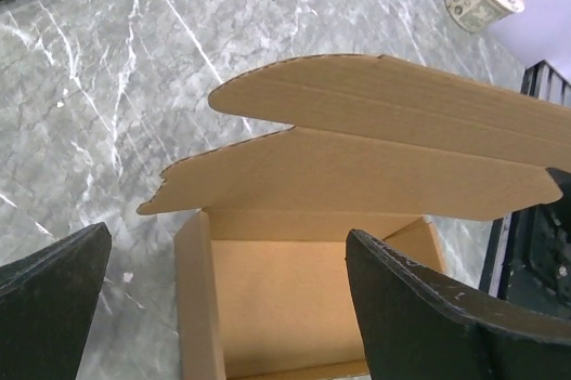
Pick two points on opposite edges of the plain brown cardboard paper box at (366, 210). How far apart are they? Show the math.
Physical span ≈ 23.1 cm
Edges: (175, 239), (554, 183)
Span in pixels = √((554 - 175)² + (239 - 183)²) = 383 px
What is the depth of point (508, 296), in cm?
39.5
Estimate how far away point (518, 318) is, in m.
0.074
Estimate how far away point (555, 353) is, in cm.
5.0
